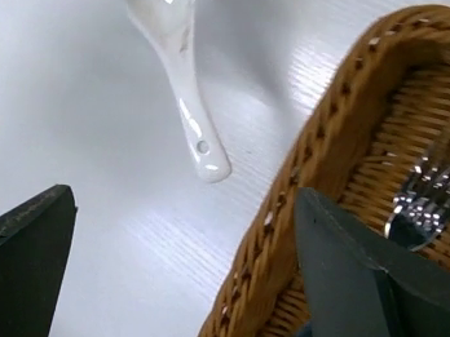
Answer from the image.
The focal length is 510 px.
pointing line of jaws within 30 millimetres of the spoon at x=180, y=70
(A) No
(B) Yes
Answer:
(A)
How far to go forward till I'm level with the spoon at x=180, y=70?
(A) 61 millimetres
(B) 124 millimetres
(C) 251 millimetres
Answer:
(B)
